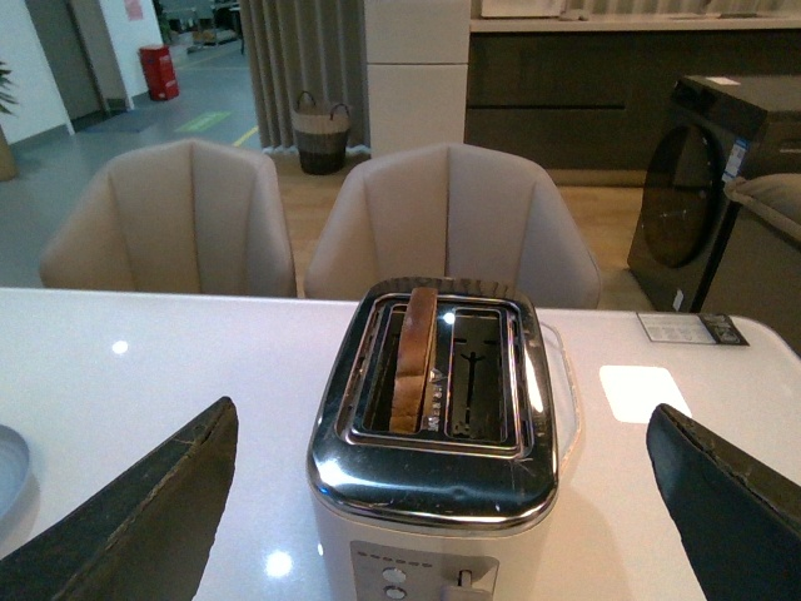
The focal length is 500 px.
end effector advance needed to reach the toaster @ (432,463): 12.8 centimeters.
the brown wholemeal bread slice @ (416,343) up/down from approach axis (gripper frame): Down: 11.6 centimeters.
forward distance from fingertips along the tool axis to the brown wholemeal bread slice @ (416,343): 19.6 centimeters.
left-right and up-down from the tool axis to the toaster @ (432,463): Right: 1.0 centimeters, down: 15.4 centimeters.
